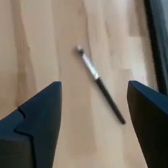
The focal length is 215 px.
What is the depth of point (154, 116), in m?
0.080
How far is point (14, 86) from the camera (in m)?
0.260
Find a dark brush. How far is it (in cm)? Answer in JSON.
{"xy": [99, 85], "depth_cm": 31.6}
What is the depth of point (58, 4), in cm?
31.0
